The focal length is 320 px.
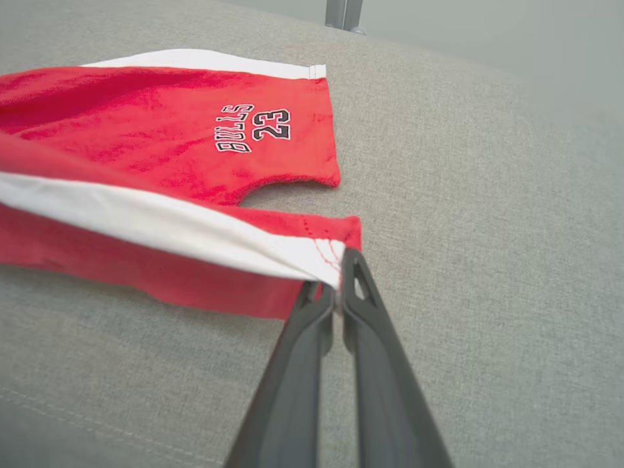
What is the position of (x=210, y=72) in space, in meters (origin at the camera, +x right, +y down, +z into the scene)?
(-0.091, -0.145, 0.287)

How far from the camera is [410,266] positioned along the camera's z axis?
228 mm

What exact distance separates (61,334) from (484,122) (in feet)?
1.282

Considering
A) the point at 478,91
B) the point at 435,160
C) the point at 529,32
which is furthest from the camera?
the point at 529,32

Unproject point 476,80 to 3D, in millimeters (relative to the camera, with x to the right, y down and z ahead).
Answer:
(193, -181, 364)

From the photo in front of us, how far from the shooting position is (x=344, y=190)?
25.4 centimetres

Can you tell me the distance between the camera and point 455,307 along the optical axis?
0.217 m

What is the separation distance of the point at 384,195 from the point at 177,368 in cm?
18.7

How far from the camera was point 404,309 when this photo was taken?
0.700 feet

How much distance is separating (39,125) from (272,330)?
0.228 metres

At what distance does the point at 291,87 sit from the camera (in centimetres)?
30.0

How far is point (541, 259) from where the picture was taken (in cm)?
24.3

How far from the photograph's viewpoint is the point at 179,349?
19.1 centimetres

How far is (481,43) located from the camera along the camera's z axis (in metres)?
0.602

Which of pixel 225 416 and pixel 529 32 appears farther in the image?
pixel 529 32

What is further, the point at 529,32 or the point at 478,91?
the point at 529,32

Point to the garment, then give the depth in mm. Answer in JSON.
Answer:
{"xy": [138, 123], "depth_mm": 243}

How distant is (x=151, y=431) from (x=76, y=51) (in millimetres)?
358
